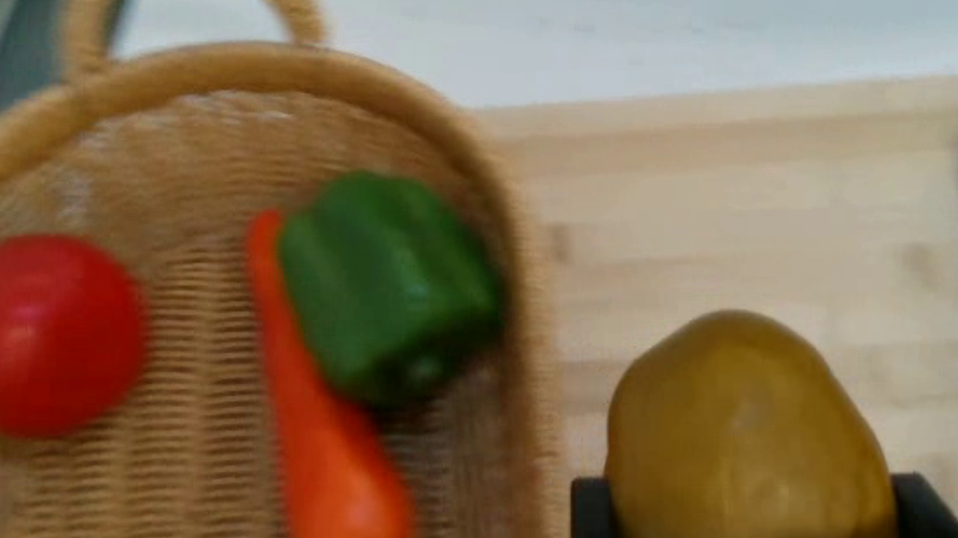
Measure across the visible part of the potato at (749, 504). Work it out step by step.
Actual span ≈ 4.4 cm
Opposite edges: (617, 515), (893, 494)
Span in pixels = √((893 - 617)² + (515 - 494)²) = 277 px
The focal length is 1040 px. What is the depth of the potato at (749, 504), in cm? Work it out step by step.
Depth = focal length × actual span / span in pixels = 1040 × 4.4 / 277 = 16.5 cm
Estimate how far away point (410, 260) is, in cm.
36.6
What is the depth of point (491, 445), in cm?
40.3
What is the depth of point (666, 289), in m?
0.45
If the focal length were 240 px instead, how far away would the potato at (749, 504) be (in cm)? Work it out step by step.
Depth = focal length × actual span / span in pixels = 240 × 4.4 / 277 = 3.8 cm
